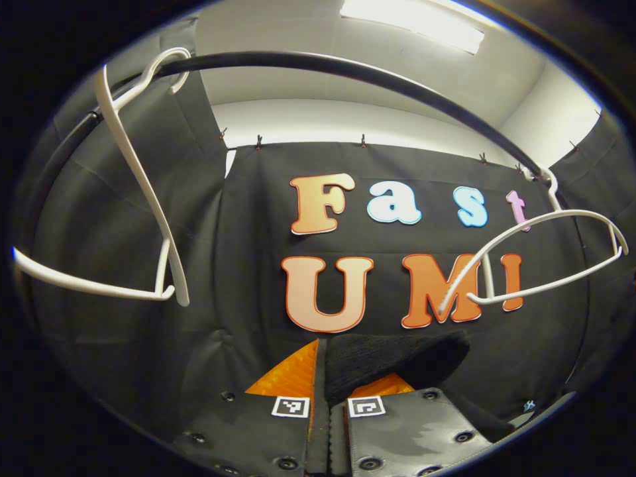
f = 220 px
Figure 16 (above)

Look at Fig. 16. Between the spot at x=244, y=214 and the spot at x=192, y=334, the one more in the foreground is the spot at x=192, y=334.
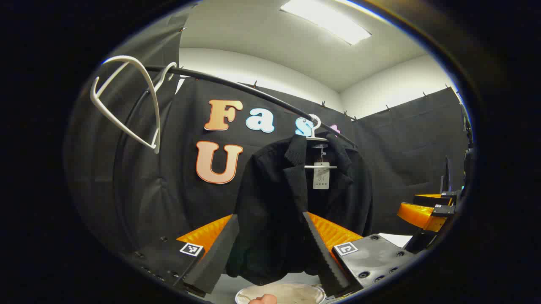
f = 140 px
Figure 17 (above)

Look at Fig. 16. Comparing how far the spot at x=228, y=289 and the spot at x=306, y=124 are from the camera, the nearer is the spot at x=228, y=289.
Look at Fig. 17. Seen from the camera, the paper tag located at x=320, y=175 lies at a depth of 377 millimetres.
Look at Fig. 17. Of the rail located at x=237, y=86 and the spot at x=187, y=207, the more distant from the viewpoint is the spot at x=187, y=207.
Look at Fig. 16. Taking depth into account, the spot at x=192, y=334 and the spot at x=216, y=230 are 471 millimetres apart.
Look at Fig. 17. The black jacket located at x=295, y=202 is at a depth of 304 millimetres.
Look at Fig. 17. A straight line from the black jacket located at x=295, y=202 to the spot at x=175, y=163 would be 837 millimetres long.
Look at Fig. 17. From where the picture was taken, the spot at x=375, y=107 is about 1392 millimetres away.
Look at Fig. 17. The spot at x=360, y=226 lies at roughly 272 millimetres from the camera.
